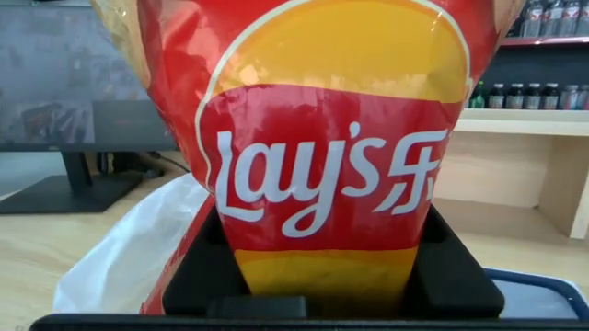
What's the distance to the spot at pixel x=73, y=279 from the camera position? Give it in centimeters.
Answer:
That's 22.4 centimeters.
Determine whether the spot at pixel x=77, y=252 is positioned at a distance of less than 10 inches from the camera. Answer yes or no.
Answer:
no
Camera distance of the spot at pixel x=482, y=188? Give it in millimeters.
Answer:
Roughly 589 millimeters from the viewpoint.
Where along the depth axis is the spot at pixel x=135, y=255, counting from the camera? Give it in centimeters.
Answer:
29.5 centimeters from the camera.
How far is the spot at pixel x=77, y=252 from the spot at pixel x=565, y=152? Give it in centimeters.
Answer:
approx 79.5 centimeters
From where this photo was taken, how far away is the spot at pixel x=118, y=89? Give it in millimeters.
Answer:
That's 614 millimeters.
